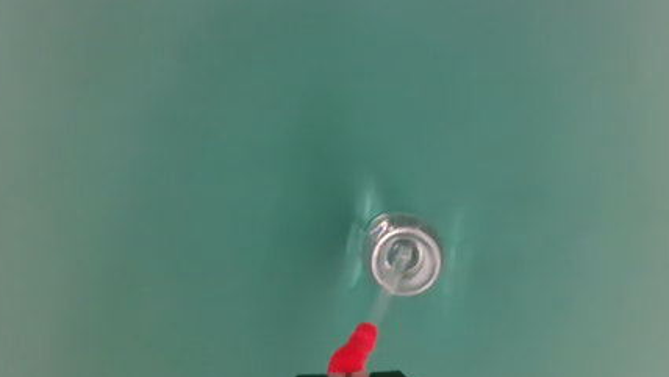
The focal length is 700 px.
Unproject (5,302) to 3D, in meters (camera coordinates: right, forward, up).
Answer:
(-0.209, 0.457, -0.073)

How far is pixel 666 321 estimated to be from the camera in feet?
1.461

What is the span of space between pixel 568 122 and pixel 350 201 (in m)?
0.147

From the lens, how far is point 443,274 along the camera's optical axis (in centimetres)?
45.0

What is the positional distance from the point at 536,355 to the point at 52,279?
0.313 metres

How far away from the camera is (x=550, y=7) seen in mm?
444

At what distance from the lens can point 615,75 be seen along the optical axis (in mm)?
444

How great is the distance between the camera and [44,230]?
0.455 meters

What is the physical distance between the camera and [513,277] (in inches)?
17.64

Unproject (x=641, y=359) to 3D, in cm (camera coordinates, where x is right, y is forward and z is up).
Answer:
(19.7, 44.6, -10.9)

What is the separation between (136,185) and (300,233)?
109mm

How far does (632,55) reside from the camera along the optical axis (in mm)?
443

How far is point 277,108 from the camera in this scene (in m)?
0.450

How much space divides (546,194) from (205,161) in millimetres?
218

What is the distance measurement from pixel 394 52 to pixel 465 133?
68mm

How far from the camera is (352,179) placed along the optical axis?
0.450 metres

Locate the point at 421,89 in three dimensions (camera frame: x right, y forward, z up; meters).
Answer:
(0.055, 0.448, 0.063)

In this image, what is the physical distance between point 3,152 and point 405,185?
25.5cm
